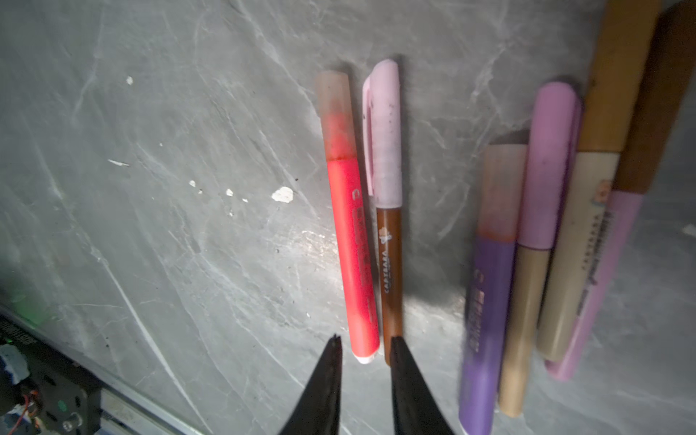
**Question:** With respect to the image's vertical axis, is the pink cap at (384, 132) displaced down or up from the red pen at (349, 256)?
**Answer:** Up.

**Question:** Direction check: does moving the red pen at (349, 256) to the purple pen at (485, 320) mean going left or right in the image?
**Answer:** Right.

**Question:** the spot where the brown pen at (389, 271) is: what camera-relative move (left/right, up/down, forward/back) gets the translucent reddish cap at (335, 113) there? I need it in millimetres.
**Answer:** Right 25 mm, then down 68 mm, then forward 7 mm.

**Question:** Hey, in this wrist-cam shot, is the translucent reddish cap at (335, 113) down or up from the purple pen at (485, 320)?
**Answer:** Up.

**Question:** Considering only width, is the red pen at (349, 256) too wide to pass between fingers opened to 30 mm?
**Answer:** No.

